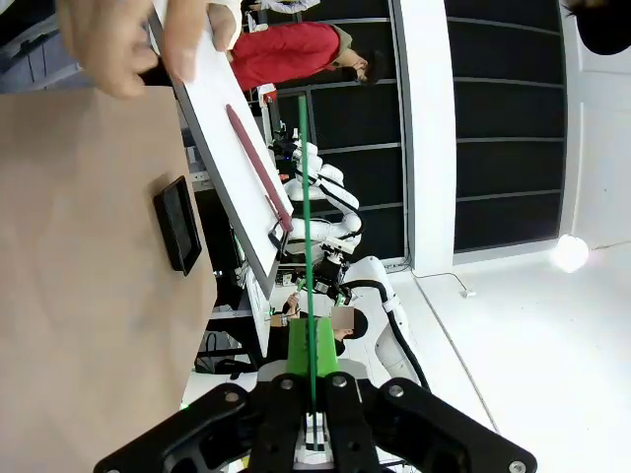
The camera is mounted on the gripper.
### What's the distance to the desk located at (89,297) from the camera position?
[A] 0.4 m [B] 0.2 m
[A] 0.4 m

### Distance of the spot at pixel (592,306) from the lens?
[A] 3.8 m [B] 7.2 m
[A] 3.8 m

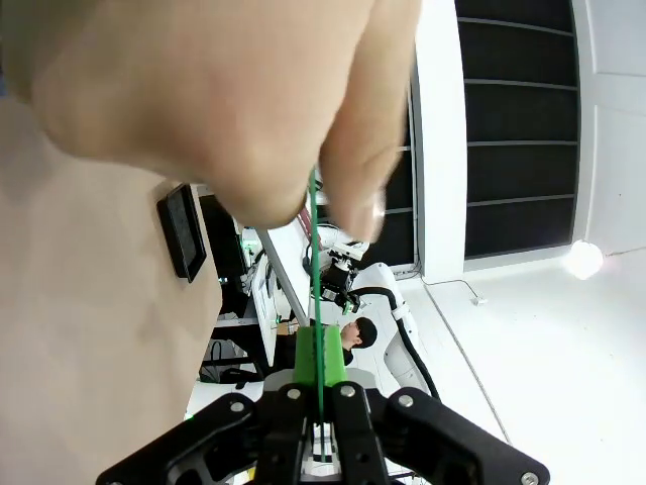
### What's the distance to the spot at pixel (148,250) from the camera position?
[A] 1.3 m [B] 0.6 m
[B] 0.6 m

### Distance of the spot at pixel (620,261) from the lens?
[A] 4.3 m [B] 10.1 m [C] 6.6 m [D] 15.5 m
[A] 4.3 m

